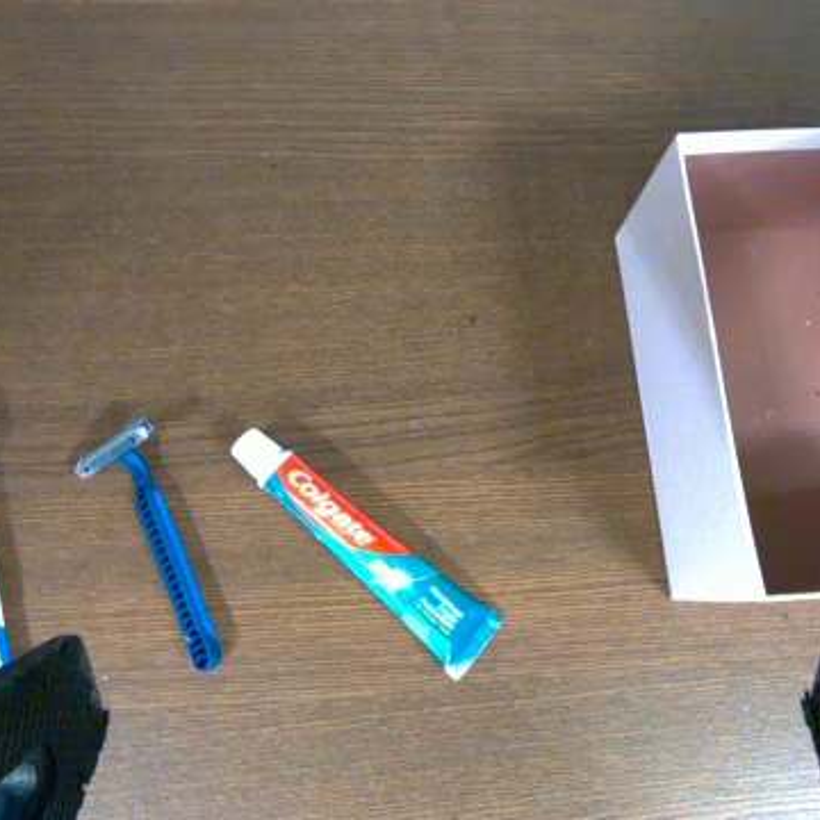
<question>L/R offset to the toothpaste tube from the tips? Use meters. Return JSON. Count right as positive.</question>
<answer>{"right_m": -0.004}</answer>
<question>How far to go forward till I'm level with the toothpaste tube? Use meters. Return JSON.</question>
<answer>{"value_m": 0.184}</answer>
